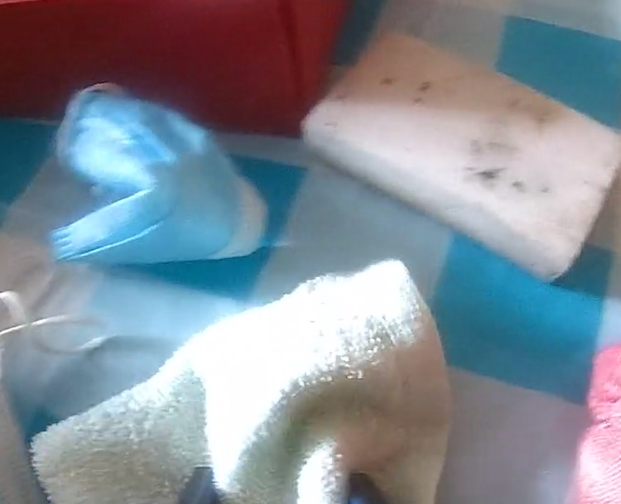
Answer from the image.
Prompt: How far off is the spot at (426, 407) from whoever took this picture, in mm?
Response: 132 mm

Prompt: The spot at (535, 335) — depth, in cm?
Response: 17.8 cm

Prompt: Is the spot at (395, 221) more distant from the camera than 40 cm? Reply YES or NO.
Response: NO

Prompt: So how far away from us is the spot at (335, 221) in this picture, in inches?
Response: 8.1 in

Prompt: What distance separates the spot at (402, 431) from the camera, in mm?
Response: 130 mm

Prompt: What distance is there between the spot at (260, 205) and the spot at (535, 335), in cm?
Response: 9.3 cm

